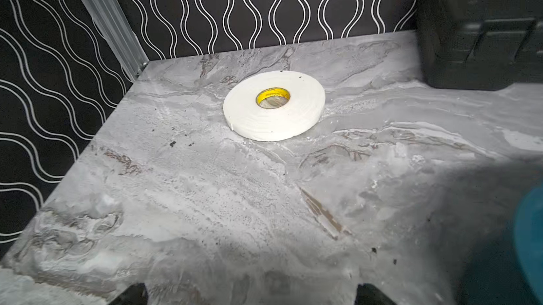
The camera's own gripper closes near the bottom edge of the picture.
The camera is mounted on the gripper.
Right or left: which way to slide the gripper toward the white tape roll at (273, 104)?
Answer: right
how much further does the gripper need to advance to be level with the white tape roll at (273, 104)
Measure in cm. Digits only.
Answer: 22.0
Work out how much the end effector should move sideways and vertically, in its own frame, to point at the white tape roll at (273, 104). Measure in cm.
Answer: right: 2.5, up: 3.8
